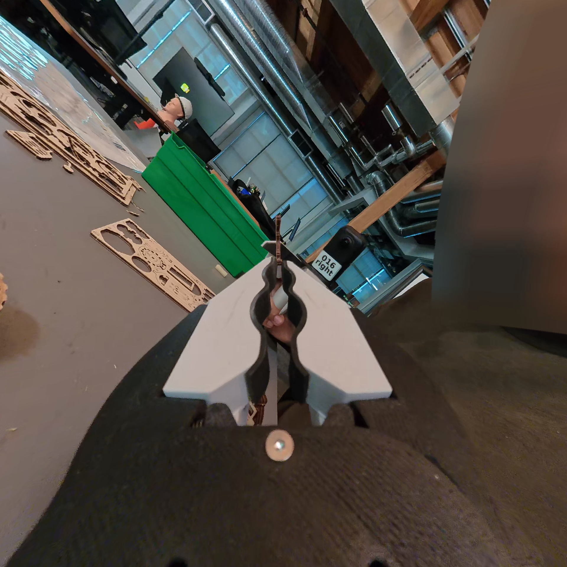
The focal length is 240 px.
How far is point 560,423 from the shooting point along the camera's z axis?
0.155 m

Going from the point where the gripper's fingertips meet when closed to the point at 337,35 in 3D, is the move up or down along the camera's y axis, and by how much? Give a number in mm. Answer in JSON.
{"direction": "up", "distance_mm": 3544}

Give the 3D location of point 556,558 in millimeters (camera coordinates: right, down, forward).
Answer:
(132, 133, 115)

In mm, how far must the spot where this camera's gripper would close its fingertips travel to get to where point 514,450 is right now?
195

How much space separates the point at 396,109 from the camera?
265.4 centimetres

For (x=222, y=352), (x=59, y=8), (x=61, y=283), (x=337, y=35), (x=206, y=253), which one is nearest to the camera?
(x=222, y=352)

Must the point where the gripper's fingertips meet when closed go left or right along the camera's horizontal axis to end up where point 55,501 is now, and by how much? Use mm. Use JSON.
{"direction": "left", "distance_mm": 47}

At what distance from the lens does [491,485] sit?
147 millimetres

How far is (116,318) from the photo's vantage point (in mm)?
174

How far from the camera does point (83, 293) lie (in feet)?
0.543

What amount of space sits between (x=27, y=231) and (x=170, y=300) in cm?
11.6

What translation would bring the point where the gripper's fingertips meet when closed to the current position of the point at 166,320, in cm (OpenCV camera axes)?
(-10.8, 4.8, 6.7)

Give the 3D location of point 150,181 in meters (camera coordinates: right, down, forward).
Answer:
(-0.256, -0.196, 0.457)

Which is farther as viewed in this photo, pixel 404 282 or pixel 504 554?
pixel 404 282

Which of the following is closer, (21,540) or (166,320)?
(21,540)

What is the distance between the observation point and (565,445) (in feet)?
0.478

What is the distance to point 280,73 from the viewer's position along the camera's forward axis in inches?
175.89

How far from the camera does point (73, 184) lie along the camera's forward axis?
0.817ft

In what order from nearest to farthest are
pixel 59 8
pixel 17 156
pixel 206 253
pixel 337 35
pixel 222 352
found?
pixel 222 352
pixel 17 156
pixel 206 253
pixel 59 8
pixel 337 35

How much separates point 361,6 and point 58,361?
3.101 meters

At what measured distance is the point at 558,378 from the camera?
176 millimetres

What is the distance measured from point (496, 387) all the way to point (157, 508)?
0.820 ft

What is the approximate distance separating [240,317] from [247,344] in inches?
0.54

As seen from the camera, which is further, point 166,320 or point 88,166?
point 88,166

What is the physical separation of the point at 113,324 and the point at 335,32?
495.1 centimetres

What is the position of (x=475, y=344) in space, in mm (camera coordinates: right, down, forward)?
(188, 60, 233)

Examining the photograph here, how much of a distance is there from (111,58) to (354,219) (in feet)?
8.685
